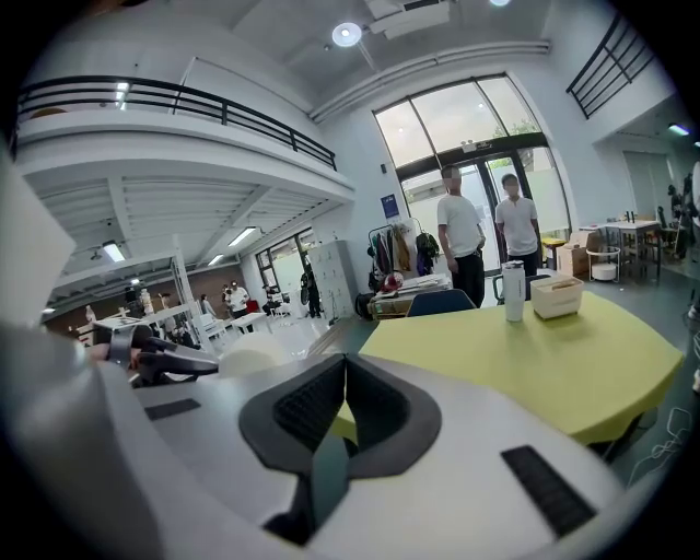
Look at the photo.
closer one (the spot at pixel (343, 174), the spot at pixel (243, 283)): the spot at pixel (343, 174)
the spot at pixel (457, 342) distance from viewpoint: 1.8 feet
farther item, the spot at pixel (362, 334) vs the spot at pixel (315, 238): the spot at pixel (315, 238)
depth at the spot at pixel (326, 234): 13.9 feet
